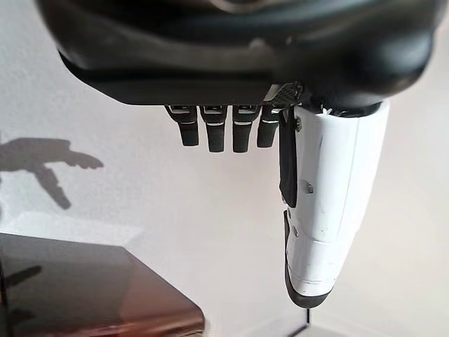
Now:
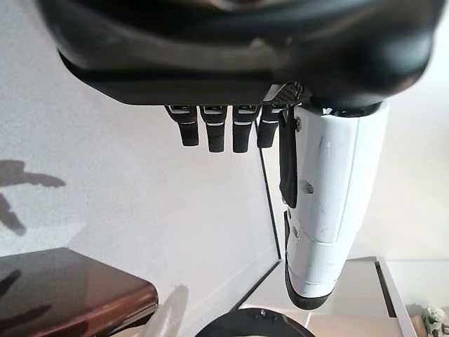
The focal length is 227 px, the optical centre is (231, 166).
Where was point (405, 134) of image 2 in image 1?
out of view
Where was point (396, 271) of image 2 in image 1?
out of view
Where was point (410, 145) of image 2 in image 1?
out of view
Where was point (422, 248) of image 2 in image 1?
out of view
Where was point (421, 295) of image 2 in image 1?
out of view
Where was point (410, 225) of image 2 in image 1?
out of view
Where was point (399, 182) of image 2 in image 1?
out of view
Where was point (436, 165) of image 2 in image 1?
out of view
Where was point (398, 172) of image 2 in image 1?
out of view
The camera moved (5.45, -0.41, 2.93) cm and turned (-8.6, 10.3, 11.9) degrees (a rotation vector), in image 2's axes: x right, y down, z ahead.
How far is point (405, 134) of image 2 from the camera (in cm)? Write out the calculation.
Same point in image 1: out of view, so can't triangulate
Depth by eye ≈ 142.6 cm
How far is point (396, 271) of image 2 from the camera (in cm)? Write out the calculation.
Same point in image 1: out of view, so can't triangulate
Depth by eye ≈ 166.9 cm
